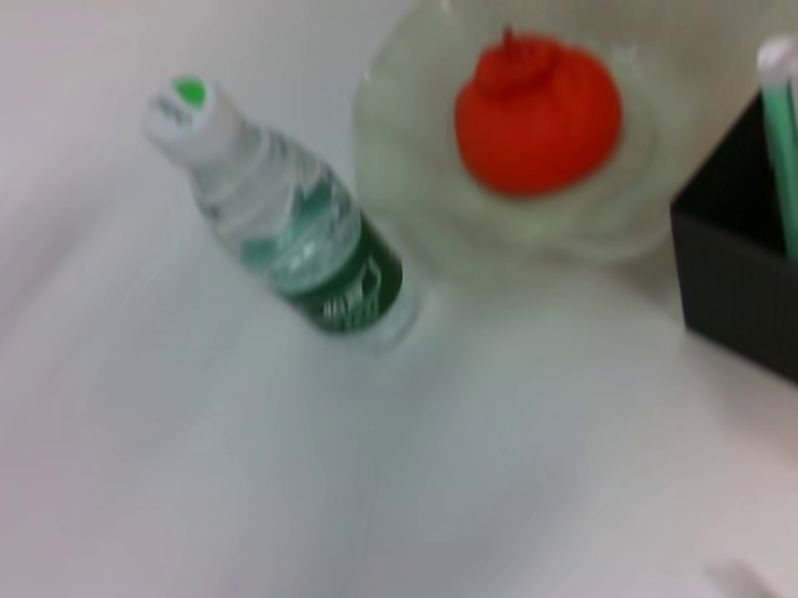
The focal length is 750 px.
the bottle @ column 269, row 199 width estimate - 55 millimeters
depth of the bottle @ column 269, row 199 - 301 millimeters
